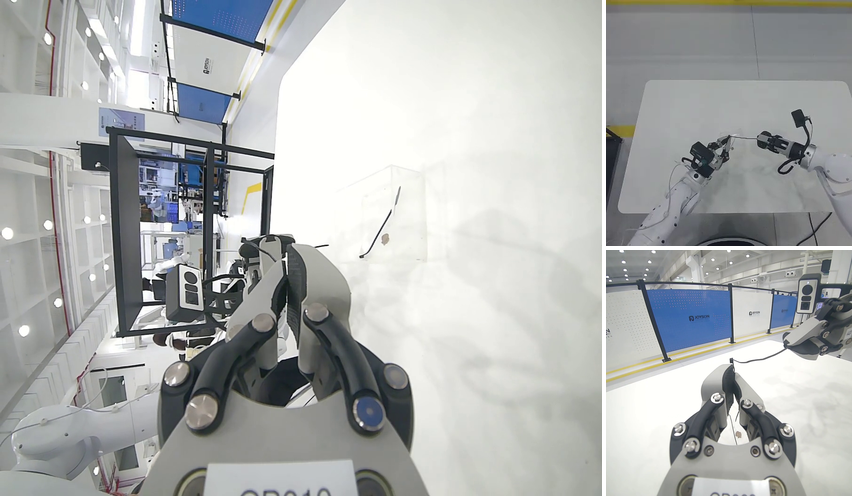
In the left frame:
i need the depth for point [371, 272]
[centimeters] Round it.
=> About 29 cm
Compare point [530, 215] with point [469, 174]: which one is closer to the camera?
=> Point [530, 215]
how far away is the white table located at [469, 95] from the camera in this shot
[centimeters] Round it.
=> About 18 cm
Check: point [433, 168] nearer than 10 cm to camera?
=> No
Kindly provide the distance between the white table located at [469, 95] and point [433, 168]. [centimeters] Round it.
=> About 7 cm
How far does point [88, 254] lie from the point of view of this shot in centimeters? Round it.
=> About 409 cm
How far from the camera would you say point [319, 187] is in centimeters? Round it.
=> About 41 cm
